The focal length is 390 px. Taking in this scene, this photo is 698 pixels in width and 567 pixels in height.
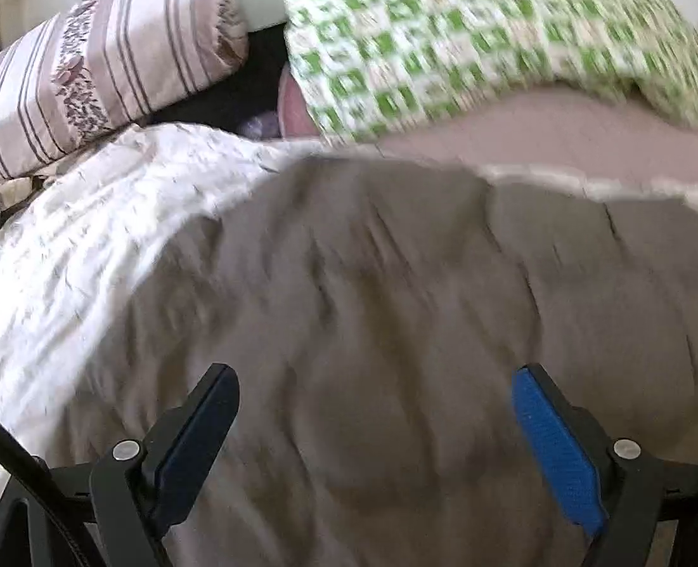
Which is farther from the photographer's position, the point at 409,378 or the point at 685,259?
the point at 685,259

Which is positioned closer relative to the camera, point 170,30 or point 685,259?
point 685,259

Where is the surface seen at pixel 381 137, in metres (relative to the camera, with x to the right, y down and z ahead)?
(0.041, -0.186, 0.476)

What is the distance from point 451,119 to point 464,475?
45.1cm

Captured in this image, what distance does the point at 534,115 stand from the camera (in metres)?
0.451

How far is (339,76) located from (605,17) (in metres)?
0.359

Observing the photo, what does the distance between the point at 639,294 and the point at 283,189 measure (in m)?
0.204

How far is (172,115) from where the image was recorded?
537 mm

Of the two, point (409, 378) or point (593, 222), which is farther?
point (593, 222)

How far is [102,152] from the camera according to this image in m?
0.485

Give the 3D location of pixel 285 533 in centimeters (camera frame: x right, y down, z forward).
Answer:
(-2.2, 8.2, 10.9)

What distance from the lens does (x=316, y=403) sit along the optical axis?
13.7 centimetres

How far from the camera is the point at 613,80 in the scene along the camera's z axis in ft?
1.281

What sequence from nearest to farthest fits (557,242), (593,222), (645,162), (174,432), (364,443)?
1. (174,432)
2. (364,443)
3. (557,242)
4. (593,222)
5. (645,162)

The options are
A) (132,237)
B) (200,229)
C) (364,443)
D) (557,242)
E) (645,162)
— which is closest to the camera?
(364,443)

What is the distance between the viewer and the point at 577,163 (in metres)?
0.478

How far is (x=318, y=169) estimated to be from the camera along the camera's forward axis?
225 millimetres

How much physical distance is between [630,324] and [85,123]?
0.670 metres

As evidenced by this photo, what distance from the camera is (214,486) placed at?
12.1cm

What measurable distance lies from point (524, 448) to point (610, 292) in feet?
0.308

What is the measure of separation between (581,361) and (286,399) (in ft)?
0.380

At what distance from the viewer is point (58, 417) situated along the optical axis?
145 millimetres

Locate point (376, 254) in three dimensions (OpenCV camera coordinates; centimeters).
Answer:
(1.3, -1.4, 18.5)
